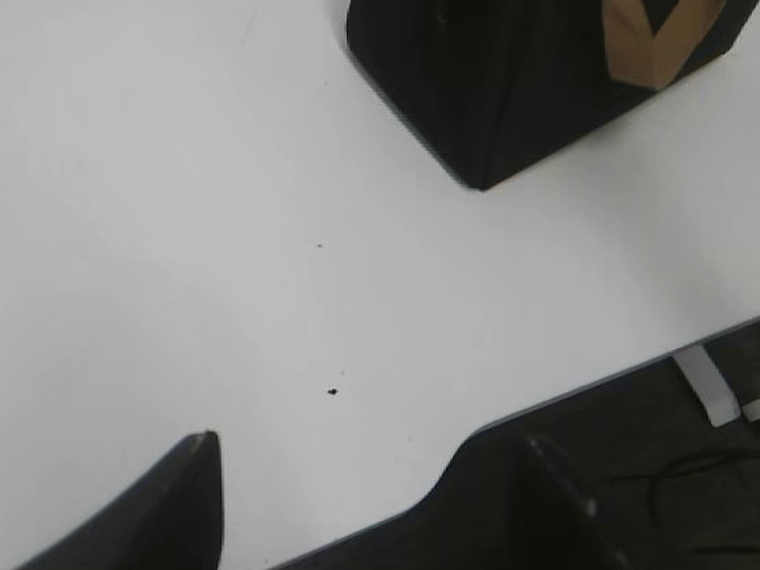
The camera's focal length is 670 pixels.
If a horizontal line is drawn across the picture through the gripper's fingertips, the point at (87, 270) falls above it.
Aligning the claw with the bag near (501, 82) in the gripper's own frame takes 7.6 centimeters to the right and 5.4 centimeters up.
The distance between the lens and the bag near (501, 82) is 36.1 centimeters.
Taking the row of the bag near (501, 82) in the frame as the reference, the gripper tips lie below it.
